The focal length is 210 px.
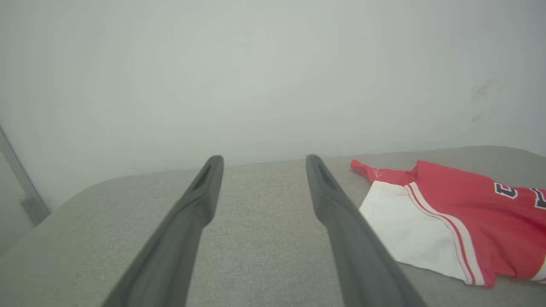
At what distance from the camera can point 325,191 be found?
0.080 metres

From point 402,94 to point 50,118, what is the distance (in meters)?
1.008

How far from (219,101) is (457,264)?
1.837ft

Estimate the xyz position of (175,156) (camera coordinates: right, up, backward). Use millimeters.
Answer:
(-289, -29, -627)

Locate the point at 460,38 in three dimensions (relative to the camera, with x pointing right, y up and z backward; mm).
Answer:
(538, 310, -559)

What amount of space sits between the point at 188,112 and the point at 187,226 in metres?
0.562

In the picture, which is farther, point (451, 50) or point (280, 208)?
point (451, 50)

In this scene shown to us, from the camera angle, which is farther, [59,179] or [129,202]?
[59,179]

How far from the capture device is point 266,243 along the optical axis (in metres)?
0.265

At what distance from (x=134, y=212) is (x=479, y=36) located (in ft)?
3.140

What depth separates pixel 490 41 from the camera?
56.8 centimetres

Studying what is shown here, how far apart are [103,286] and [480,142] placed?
1.071m

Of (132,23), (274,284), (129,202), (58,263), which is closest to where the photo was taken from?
(274,284)

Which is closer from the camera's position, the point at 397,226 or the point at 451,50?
the point at 397,226

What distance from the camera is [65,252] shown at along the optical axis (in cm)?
26.9

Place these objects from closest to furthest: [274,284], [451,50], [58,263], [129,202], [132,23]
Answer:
[274,284] < [58,263] < [129,202] < [132,23] < [451,50]

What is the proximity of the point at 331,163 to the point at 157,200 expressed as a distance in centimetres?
35.2

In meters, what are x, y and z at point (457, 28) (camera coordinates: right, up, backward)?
(0.520, 0.331, -0.548)

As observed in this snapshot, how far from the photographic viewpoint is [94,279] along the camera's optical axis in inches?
9.10

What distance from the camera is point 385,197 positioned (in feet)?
1.066

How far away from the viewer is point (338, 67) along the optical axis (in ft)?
1.855

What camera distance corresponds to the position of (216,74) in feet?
1.789

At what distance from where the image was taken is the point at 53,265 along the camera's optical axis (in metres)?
0.251
